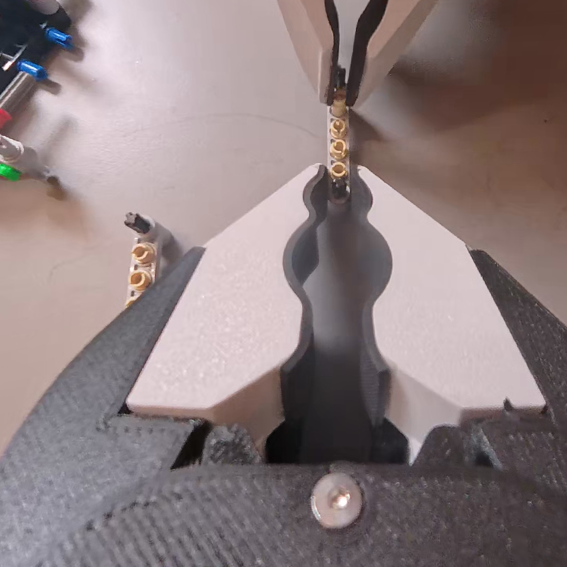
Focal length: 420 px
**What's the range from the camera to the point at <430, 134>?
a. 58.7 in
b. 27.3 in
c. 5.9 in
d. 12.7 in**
c

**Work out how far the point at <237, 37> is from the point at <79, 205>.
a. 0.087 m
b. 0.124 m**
a

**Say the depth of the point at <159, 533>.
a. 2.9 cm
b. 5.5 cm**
b

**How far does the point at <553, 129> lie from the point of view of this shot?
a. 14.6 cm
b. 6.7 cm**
a

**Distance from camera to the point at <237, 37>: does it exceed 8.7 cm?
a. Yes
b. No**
a

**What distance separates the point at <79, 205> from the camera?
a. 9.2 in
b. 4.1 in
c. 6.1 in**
c

